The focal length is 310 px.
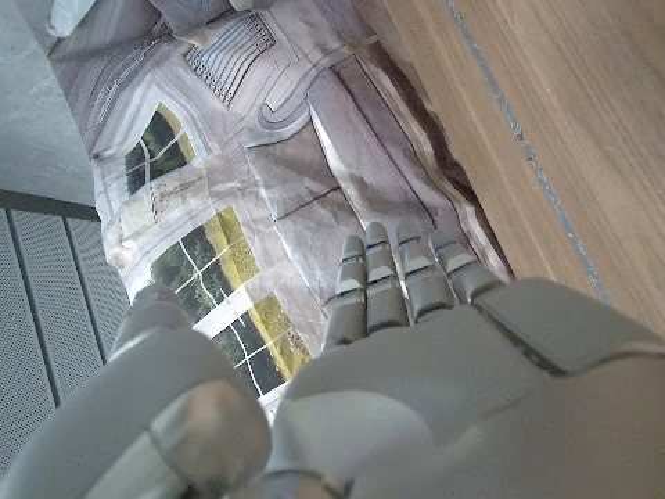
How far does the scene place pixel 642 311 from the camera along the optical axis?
0.226 metres

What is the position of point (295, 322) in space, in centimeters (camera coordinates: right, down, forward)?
(-6.8, 12.9, 59.9)

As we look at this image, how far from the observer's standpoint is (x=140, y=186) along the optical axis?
767mm

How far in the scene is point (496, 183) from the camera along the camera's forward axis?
434mm

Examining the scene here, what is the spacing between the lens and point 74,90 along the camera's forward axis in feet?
2.875

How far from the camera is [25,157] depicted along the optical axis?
124.7cm

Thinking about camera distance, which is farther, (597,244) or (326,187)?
(326,187)

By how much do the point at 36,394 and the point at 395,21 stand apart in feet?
4.874

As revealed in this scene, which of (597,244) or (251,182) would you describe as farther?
(251,182)

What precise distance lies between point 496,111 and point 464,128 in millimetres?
136

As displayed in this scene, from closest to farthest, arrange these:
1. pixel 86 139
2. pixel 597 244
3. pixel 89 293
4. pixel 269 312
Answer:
pixel 597 244 → pixel 269 312 → pixel 86 139 → pixel 89 293

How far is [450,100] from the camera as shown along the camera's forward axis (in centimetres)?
47.6

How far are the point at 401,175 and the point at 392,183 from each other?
0.021 metres

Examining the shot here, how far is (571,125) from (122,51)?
0.992 metres

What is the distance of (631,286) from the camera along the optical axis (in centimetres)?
22.6

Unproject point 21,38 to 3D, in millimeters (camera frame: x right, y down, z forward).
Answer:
(-810, -509, 902)

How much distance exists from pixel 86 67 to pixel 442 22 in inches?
36.19

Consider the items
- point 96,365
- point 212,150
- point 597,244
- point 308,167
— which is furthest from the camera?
point 96,365

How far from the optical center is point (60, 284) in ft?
4.377

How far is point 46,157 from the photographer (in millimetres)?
1284

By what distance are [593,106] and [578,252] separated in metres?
0.146

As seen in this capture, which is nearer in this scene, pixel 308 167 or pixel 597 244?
pixel 597 244

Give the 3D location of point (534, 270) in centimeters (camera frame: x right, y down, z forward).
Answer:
(29.4, 2.9, 42.3)
